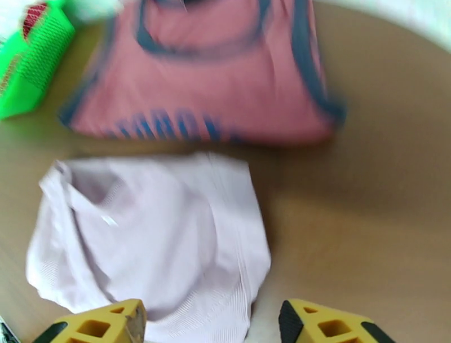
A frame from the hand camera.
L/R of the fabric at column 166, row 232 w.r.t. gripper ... left
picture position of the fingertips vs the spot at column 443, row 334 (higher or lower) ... higher
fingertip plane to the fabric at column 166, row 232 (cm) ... 11.1
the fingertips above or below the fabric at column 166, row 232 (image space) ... below
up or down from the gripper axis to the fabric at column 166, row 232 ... down
